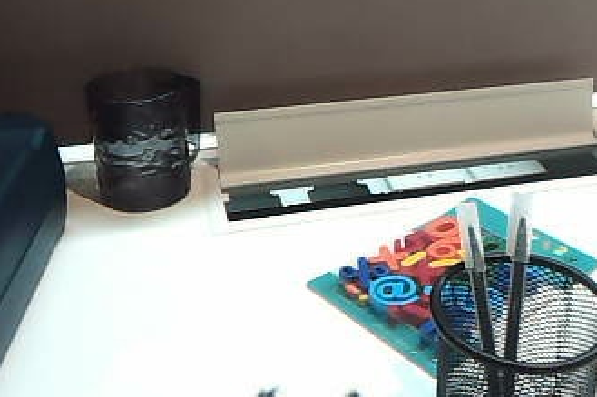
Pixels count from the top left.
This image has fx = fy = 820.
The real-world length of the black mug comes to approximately 118 millimeters.
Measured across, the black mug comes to 78 millimeters.
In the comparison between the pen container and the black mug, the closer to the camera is the pen container.
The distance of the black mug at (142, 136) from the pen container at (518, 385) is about 392 millimeters.
